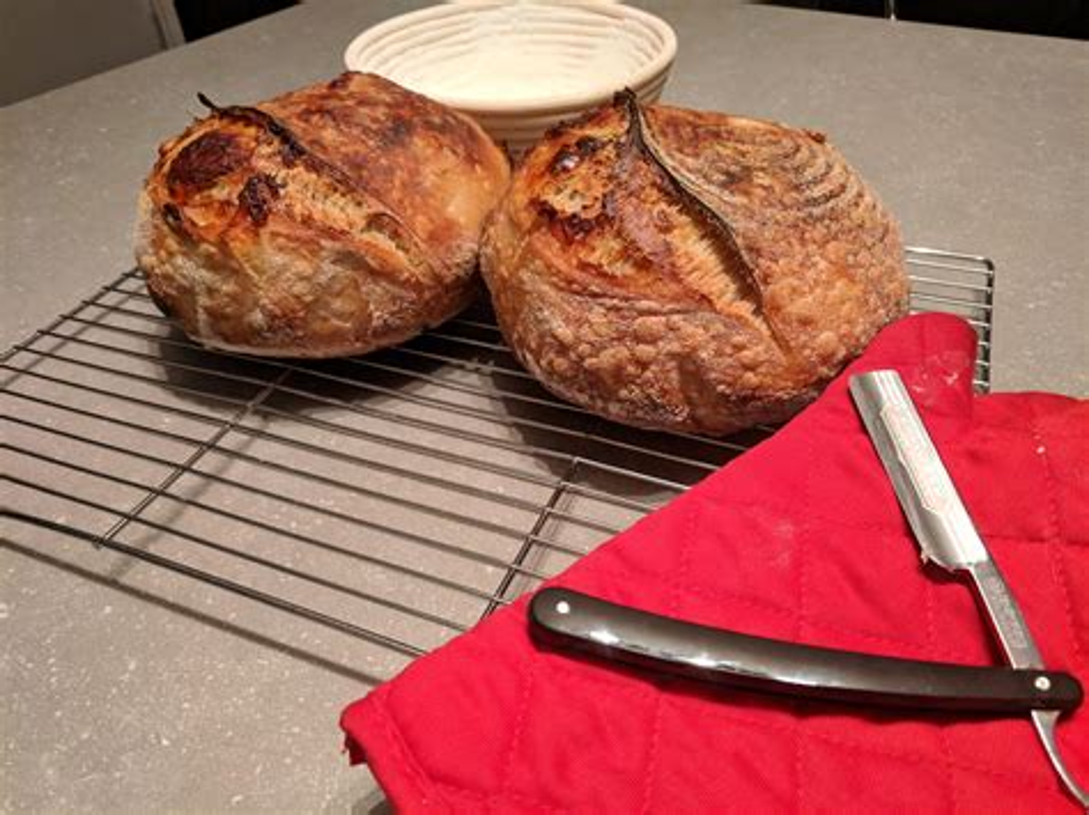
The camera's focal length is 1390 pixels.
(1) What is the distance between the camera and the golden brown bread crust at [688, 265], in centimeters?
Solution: About 68.1 centimeters.
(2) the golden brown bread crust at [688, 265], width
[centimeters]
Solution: About 21.0 centimeters.
